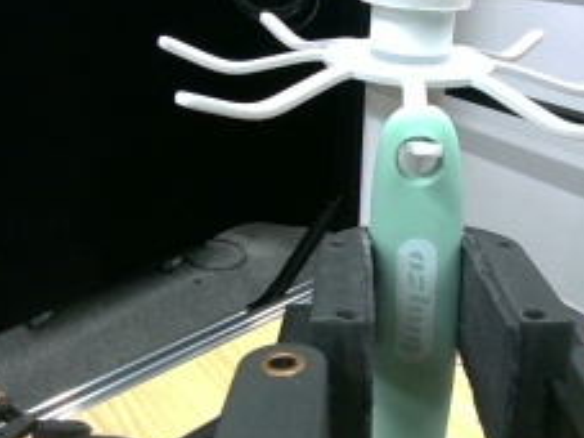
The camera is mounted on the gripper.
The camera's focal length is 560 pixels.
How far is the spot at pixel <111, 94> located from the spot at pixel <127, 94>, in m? 0.04 m.
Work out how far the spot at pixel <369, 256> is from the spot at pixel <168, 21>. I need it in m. 1.54 m.
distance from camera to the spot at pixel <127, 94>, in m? 1.52 m.
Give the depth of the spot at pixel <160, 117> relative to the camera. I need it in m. 1.61 m.
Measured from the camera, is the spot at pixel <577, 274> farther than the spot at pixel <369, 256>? Yes.
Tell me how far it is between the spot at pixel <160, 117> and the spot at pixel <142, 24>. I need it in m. 0.25 m.
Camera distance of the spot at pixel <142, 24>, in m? 1.47 m.
